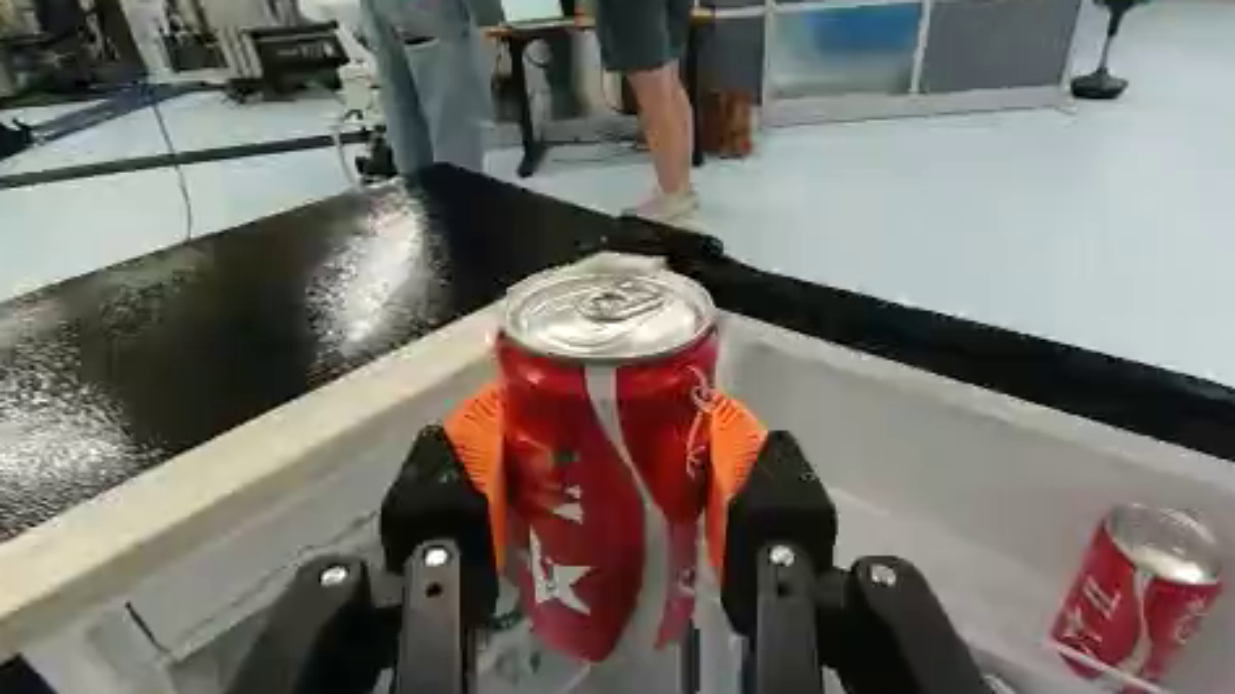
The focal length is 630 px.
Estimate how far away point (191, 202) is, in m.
3.26
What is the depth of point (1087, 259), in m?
2.12
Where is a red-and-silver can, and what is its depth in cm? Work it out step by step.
Pixel: (1150, 580)
Edge pixels: (1112, 665), (1179, 513)
Size in pixels = √((1179 − 1112)² + (665 − 513)²) = 166 px
Actual size ≈ 8.9 cm
Distance from the camera = focal length × actual size ÷ size in pixels = 630 × 8.9 ÷ 166 = 33.8 cm
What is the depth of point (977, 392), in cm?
37.6
